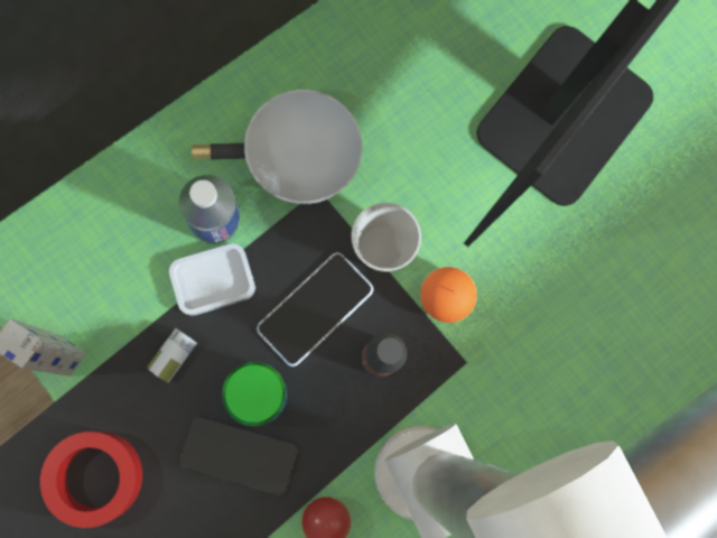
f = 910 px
| the tray at <212, 279>–the bottle at <383, 354> distance (cm) | 27 |
| nearest pick (point <522, 158>, the bottle at <383, 354>) | bottle at <383, 354> |
| viewer distance to the tray at <212, 279> (cm) | 118 |
| sensor-to-cup at <387, 237> distance (cm) | 120 |
